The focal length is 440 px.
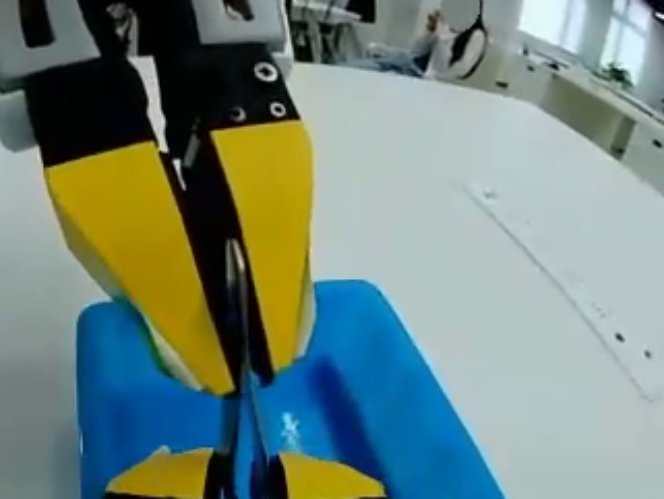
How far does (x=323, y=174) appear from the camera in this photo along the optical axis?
386 mm

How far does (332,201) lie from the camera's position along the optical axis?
13.75 inches

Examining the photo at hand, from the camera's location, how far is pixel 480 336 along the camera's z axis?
0.846ft

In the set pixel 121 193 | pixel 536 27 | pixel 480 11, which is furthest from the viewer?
pixel 536 27

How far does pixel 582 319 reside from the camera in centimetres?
29.8

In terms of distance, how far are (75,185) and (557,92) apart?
332.4 centimetres

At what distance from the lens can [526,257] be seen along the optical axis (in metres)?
0.352

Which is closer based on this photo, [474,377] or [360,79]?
[474,377]

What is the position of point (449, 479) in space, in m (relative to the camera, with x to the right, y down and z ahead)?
(0.044, 0.079, 0.135)

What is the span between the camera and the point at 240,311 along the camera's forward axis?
0.077 metres

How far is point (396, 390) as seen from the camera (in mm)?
166

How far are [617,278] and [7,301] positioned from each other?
49.3 centimetres

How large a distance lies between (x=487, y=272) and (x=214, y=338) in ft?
0.926

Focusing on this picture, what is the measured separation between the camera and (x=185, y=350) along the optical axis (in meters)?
0.069

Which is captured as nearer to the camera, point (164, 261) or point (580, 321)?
point (164, 261)

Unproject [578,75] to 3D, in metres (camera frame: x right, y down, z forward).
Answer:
(2.011, -1.342, 2.883)

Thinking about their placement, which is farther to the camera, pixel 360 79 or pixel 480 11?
pixel 480 11

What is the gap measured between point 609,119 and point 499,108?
9.025 ft

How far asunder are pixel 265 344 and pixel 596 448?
23.2cm

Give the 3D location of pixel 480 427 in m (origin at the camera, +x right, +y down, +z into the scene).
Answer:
(0.079, 0.089, 0.202)

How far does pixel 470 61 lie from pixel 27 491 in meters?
2.330

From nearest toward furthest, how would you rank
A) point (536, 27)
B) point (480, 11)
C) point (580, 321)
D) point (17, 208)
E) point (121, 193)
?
1. point (121, 193)
2. point (17, 208)
3. point (580, 321)
4. point (480, 11)
5. point (536, 27)

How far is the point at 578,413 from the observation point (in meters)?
0.221
